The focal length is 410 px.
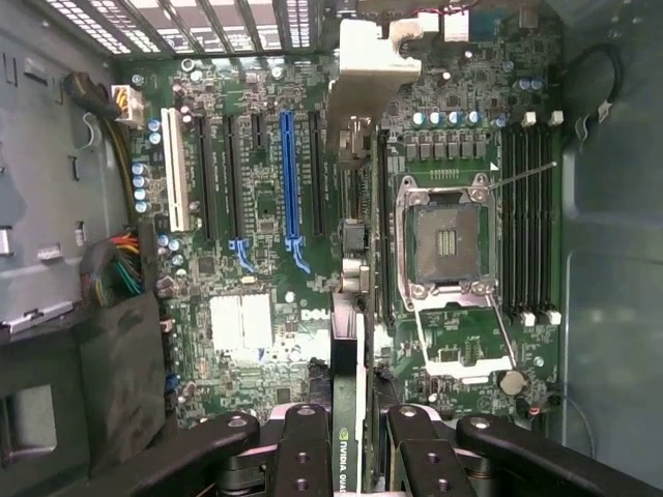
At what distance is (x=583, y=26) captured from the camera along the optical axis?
0.252 m

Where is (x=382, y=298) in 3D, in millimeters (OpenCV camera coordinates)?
(40, 35, 311)

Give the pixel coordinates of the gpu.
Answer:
(353, 311)

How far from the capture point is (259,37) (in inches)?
10.43

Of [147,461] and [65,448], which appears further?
[65,448]

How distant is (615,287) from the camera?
0.858 ft

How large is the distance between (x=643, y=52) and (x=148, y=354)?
0.351 meters

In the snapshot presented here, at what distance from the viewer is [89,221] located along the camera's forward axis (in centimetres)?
25.4

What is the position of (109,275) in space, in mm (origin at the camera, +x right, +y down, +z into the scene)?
(-136, 14, 250)

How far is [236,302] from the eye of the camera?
30.7 centimetres

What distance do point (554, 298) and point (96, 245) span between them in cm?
32.9

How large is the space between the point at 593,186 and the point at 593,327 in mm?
99

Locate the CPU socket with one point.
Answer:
[448, 243]

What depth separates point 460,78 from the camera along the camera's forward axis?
299mm

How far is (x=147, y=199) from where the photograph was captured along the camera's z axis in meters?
0.297

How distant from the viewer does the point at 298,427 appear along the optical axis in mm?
98

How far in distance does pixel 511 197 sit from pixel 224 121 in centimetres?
21.9

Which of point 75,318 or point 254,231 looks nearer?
point 75,318

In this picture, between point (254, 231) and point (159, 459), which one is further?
point (254, 231)
